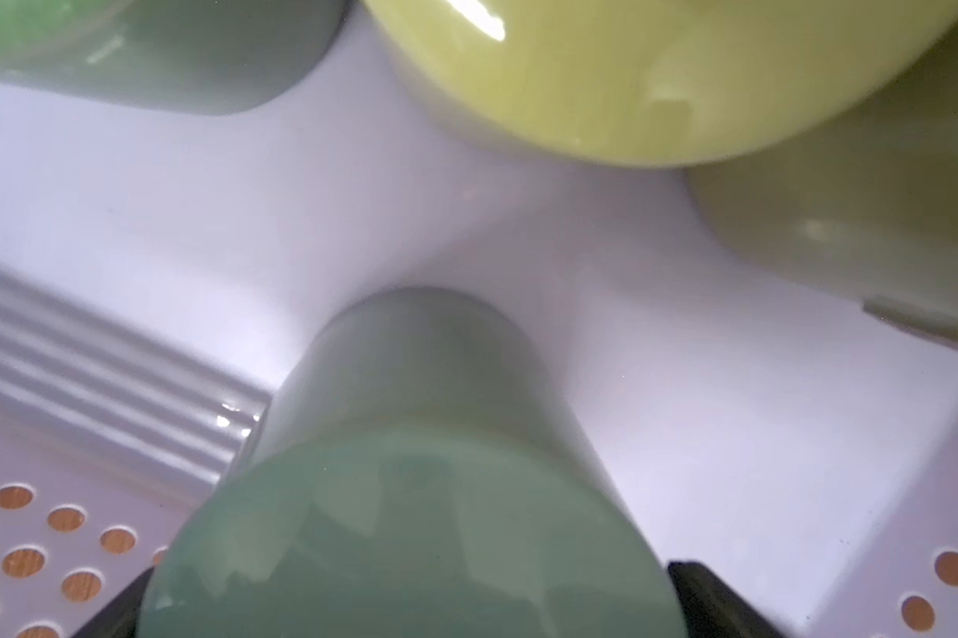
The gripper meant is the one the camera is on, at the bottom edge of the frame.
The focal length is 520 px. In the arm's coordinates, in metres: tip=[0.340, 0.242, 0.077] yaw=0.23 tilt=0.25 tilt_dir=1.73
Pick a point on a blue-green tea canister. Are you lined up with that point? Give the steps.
Blue-green tea canister: pixel (415, 488)
Where the gripper would land: (431, 434)
Error right in the image ≈ -0.003 m
Error up in the image ≈ 0.034 m (measured parallel to the ground, though from here the point appears below the landing spot)
Image right, in the arm's axes = (cos(yaw), sin(yaw)) = (cos(0.23), sin(0.23)) = (0.974, 0.228)
Image up, in the arm's axes = (-sin(yaw), cos(yaw)) = (-0.228, 0.974)
Move = error right × image right + error up × image up = -0.003 × (0.974, 0.228) + 0.034 × (-0.228, 0.974) = (-0.011, 0.032) m
Target = tip + move = (0.340, 0.242) + (-0.011, 0.032) = (0.329, 0.274) m
Length of the move = √((-0.011)² + 0.032²) = 0.034 m
Lined up (within 0.02 m)? 0.034 ≥ 0.02, so no
